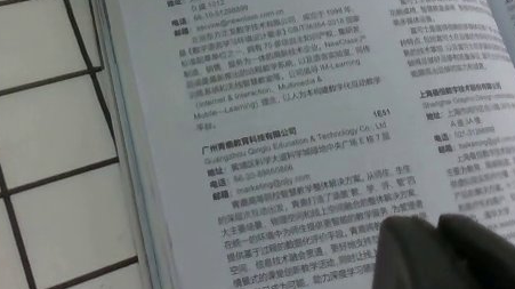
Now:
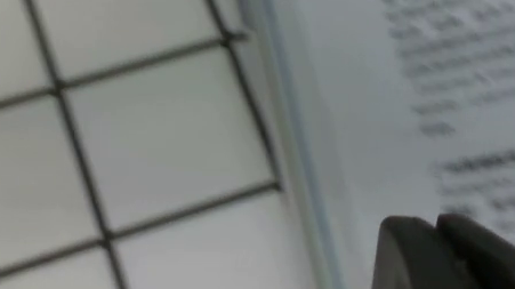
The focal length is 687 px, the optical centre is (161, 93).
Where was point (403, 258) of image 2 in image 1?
on the gripper
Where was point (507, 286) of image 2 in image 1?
on the gripper
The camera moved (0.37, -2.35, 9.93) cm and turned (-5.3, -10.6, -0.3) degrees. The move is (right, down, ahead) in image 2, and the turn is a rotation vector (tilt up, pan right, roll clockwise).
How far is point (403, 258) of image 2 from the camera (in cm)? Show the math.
Match in image 1: it moves with the camera, so can't triangulate
Depth ~ 9.7 cm
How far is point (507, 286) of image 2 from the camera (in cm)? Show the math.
Match in image 1: it moves with the camera, so can't triangulate
Depth ~ 8.8 cm
